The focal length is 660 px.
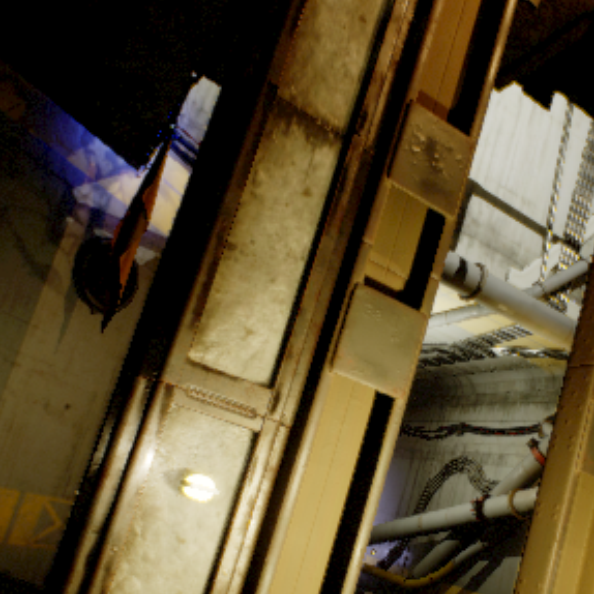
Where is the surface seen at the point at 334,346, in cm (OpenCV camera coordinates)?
(19, 25, 324)

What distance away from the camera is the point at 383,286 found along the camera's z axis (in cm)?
361

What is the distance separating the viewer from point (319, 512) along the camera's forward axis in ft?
10.6

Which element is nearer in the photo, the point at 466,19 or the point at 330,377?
the point at 330,377

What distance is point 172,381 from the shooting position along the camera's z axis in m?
2.93

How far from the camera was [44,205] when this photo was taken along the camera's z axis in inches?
284

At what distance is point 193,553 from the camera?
2877 millimetres

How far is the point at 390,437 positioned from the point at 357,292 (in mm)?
747

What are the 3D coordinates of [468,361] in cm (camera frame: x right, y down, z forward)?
(405, 151, 1515)

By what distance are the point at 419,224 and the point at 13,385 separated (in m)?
4.91

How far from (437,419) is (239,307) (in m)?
15.5

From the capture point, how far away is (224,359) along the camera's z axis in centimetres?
310

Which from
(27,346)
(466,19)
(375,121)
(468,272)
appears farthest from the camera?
(468,272)

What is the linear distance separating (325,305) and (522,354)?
11248mm

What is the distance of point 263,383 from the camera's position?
3151 millimetres

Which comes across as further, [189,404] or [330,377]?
[330,377]

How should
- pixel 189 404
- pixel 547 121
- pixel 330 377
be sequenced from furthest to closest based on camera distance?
pixel 547 121
pixel 330 377
pixel 189 404

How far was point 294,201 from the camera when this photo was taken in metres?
3.38

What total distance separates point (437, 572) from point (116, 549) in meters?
12.7

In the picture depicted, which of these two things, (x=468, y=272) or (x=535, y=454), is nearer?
(x=468, y=272)

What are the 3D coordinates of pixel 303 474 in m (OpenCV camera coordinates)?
(0.03, 0.85, 3.06)

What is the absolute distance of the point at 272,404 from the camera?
3085mm

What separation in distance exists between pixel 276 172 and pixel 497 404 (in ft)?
44.7
